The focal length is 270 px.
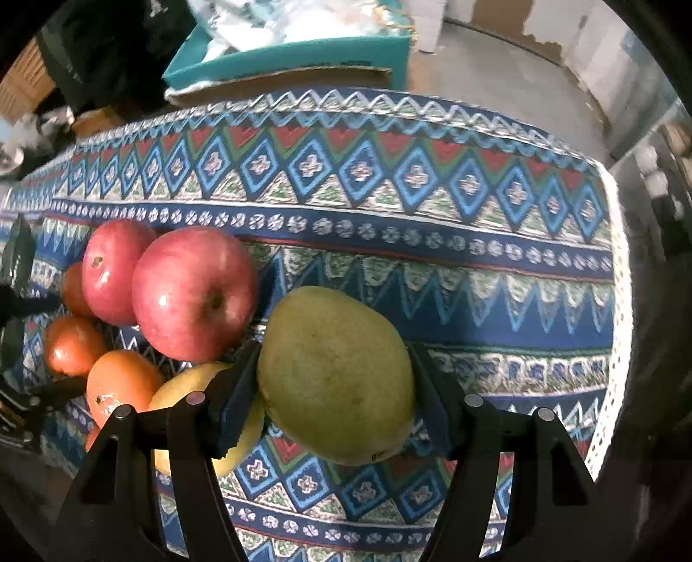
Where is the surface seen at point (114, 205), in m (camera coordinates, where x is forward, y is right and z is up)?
(0.182, -0.209, 0.070)

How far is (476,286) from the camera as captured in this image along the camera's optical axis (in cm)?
14.7

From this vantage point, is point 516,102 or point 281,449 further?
point 516,102

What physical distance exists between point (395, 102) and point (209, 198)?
0.493 feet

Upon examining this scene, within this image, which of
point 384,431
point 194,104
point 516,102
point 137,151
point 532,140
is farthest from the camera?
point 516,102

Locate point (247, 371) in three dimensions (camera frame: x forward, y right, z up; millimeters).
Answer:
(88, -31, -33)

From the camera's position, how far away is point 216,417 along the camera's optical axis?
65 mm

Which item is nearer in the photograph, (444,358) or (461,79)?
(444,358)

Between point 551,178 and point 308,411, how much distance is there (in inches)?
8.33

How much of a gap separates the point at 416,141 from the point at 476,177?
0.155ft

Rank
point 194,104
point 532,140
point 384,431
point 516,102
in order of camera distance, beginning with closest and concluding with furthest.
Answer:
point 384,431, point 532,140, point 194,104, point 516,102

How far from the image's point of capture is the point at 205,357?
117mm

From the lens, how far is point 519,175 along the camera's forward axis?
14.4cm

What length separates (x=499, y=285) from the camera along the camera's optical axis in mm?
144

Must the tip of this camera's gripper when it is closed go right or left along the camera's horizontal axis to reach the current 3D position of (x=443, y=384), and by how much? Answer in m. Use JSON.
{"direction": "right", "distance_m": 0.035}

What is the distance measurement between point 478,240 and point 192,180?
0.207m

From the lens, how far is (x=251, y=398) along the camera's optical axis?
90 mm

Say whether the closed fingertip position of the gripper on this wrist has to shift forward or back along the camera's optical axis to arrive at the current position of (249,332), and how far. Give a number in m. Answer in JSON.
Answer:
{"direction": "forward", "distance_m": 0.028}

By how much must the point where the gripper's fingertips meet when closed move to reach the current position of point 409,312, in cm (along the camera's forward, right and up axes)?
(2.2, 4.3, 1.7)

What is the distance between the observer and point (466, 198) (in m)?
0.153

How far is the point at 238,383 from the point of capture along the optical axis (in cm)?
8.1

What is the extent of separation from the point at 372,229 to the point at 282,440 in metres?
0.143

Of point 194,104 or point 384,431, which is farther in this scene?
point 194,104

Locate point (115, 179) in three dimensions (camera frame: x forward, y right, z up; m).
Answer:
(0.184, -0.218, 0.099)

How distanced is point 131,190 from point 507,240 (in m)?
0.306

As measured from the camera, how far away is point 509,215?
147 mm

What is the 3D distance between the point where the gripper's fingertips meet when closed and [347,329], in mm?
47
